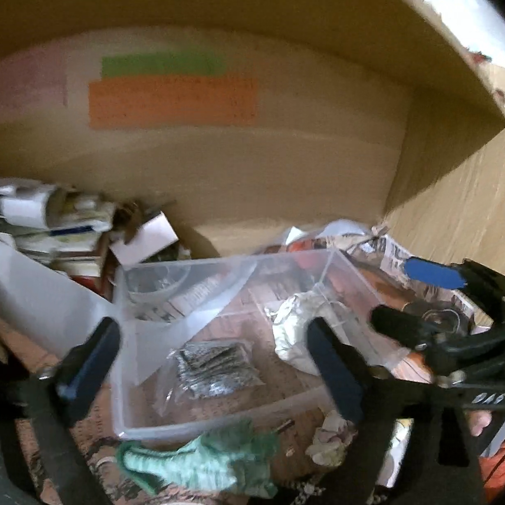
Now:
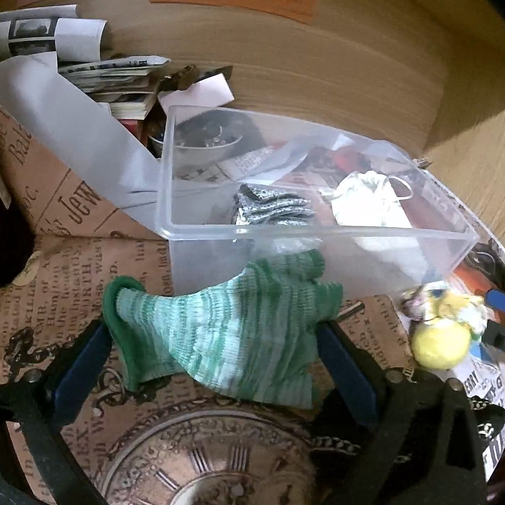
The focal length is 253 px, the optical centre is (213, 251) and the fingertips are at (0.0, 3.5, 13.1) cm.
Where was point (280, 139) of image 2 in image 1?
[225, 269]
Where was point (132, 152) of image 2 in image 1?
[94, 305]
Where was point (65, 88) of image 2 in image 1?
[26, 266]
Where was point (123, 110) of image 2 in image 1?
[79, 269]
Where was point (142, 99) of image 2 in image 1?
[94, 261]
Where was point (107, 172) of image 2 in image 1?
[77, 329]
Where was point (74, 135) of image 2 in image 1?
[45, 306]
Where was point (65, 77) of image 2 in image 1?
[24, 249]
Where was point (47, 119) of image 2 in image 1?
[18, 298]
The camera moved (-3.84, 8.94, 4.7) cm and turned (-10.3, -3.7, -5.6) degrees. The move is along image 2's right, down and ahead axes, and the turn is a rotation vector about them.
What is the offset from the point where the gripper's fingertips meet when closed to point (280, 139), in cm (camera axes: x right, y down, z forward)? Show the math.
Same point in image 1: (225, 269)
Lens distortion: too large to triangulate
Estimated depth ≈ 23.5 cm
Right of the camera ≈ 6.9 cm
Down from the camera ≈ -11.5 cm
Offset = (right, down, depth) - fingertips = (6.9, -11.5, 23.5) - (0.0, 3.5, 13.1) = (6.9, -15.0, 10.4) cm
Between the fingers? no
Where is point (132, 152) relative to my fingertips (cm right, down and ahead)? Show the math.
Same point in image 1: (94, 305)
Lens distortion: too large to triangulate
Estimated depth ≈ 20.4 cm
Right of the camera ≈ -7.2 cm
Down from the camera ≈ -8.8 cm
Offset = (right, down, depth) - fingertips = (-7.2, -8.8, 20.4) - (0.0, 3.5, 13.1) = (-7.2, -12.3, 7.3) cm
Between the fingers? no
